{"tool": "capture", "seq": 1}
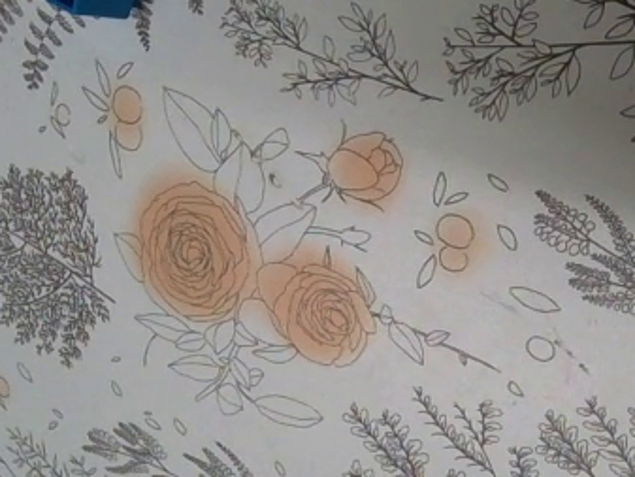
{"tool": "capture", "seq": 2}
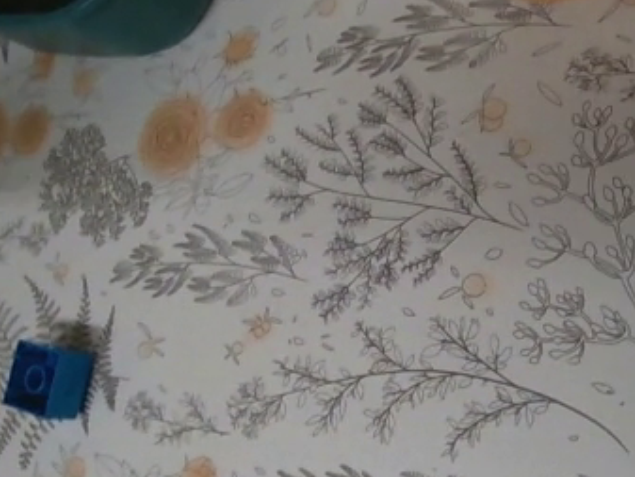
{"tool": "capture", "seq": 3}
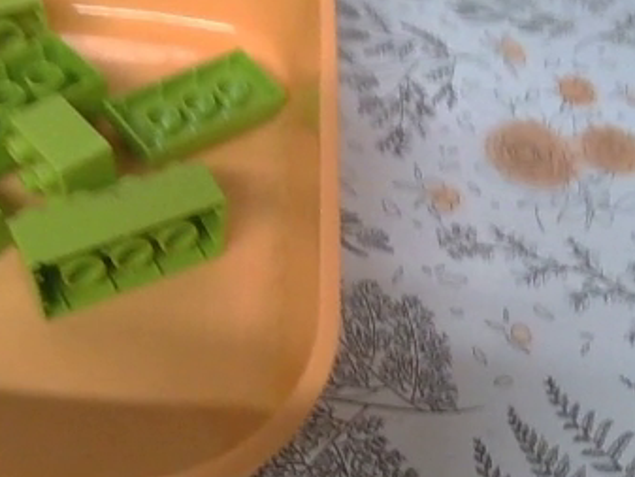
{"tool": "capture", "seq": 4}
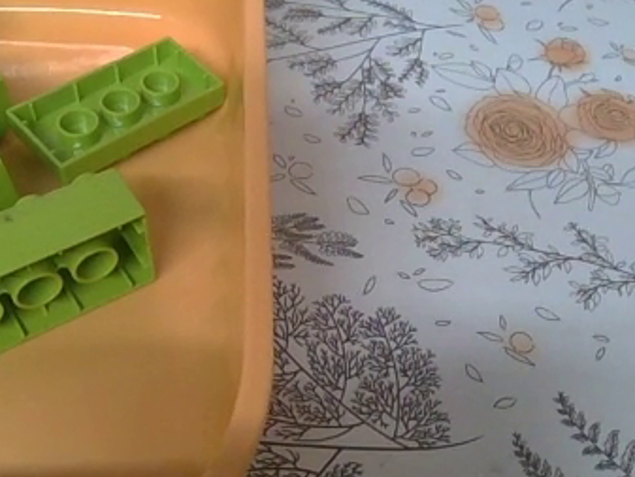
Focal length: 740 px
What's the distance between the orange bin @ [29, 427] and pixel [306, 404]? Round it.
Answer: 7 cm
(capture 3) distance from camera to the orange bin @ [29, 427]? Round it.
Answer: 22 cm
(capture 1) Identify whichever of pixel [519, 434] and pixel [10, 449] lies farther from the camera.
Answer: pixel [10, 449]
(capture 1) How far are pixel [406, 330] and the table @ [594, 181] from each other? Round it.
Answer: 6 cm
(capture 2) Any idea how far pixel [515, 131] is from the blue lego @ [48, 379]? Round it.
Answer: 24 cm
